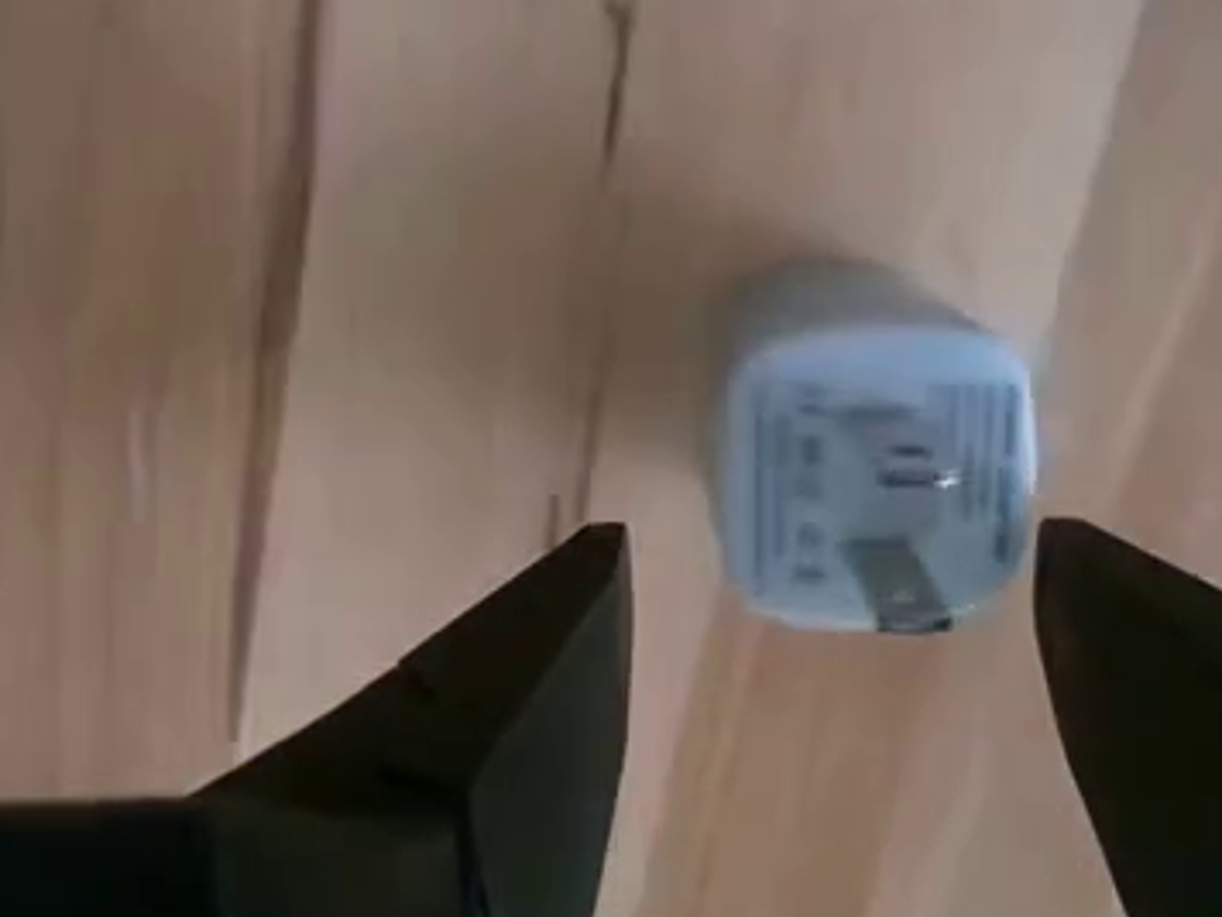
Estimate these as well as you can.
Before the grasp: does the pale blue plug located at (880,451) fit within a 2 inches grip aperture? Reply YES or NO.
YES

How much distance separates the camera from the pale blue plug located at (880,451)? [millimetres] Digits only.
106

